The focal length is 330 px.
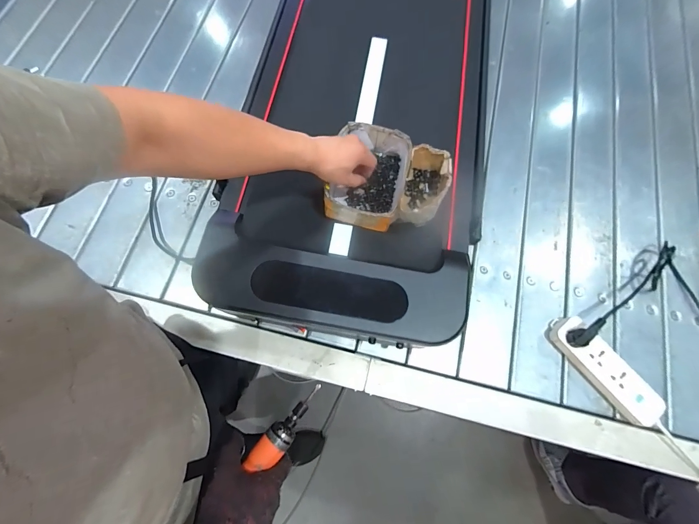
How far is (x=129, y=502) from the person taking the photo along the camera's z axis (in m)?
0.302

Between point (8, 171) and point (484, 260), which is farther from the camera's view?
point (484, 260)

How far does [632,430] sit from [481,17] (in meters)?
1.072

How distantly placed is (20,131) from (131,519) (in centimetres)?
33.9

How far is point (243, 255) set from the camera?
23.76 inches

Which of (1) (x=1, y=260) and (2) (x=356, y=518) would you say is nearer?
(1) (x=1, y=260)

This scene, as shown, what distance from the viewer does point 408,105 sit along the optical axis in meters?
1.112

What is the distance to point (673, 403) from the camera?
2.117 feet

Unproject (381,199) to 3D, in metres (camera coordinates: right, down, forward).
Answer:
(0.063, -0.123, 0.662)

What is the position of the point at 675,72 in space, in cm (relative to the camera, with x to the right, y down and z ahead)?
(95.7, -55.5, 97.6)

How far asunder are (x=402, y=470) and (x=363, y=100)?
130.8cm

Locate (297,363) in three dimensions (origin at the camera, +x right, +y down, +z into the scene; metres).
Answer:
(-0.100, 0.198, 0.646)

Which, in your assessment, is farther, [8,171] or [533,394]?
[533,394]

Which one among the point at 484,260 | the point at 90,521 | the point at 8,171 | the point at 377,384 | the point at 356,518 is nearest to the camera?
the point at 8,171

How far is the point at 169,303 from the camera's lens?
2.230ft

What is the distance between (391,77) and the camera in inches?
42.91

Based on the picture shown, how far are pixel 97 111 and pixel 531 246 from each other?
2.525 ft

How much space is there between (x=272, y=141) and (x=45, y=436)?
1.258 feet

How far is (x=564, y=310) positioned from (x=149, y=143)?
78.8 cm

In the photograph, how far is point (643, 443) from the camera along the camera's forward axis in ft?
2.041

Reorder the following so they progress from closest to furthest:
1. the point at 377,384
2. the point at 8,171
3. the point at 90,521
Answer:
the point at 8,171, the point at 90,521, the point at 377,384

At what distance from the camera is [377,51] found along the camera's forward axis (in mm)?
839

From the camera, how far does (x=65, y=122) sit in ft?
0.864
